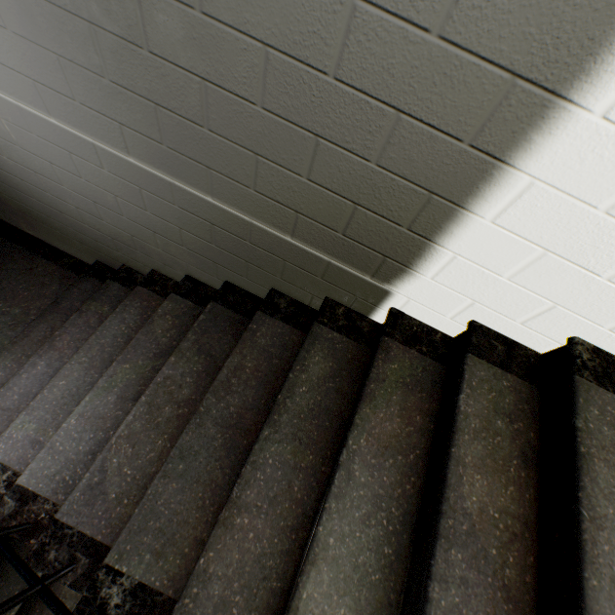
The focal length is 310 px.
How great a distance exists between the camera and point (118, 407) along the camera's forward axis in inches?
65.6

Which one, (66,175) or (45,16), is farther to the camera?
(66,175)

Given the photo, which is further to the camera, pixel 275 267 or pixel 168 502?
pixel 275 267

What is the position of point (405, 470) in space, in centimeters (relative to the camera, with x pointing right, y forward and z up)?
(37, 116, -61)

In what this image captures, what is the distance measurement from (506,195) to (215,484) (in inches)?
58.6

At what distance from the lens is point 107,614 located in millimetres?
1071

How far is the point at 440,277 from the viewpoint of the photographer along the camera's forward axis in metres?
1.23

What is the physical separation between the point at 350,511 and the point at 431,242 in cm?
98

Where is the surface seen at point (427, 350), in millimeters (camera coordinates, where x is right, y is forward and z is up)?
(550, 1425, -196)

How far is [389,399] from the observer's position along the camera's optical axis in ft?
4.19

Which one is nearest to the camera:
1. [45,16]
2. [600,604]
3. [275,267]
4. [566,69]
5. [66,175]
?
[566,69]

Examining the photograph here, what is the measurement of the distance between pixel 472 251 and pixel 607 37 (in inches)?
23.1

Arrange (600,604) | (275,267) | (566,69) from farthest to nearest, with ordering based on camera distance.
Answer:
(275,267), (600,604), (566,69)

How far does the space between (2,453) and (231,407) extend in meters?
1.26

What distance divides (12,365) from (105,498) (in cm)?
142

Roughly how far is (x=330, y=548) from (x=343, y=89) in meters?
1.38

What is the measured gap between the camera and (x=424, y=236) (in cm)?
111

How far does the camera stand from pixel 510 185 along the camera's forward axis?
867 mm

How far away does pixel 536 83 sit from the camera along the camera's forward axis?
68 centimetres

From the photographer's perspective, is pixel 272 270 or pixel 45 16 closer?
pixel 45 16

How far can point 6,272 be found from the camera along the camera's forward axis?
2.55 metres

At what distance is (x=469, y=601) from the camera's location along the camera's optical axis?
87cm

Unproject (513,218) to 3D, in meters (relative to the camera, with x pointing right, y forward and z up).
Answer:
(0.62, 0.94, 0.27)
